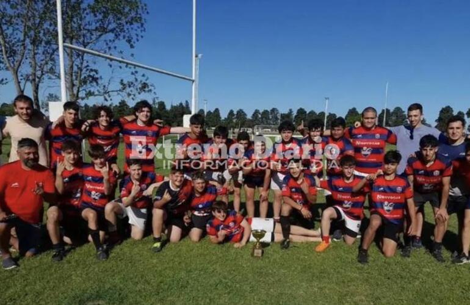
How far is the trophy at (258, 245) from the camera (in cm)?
434.4
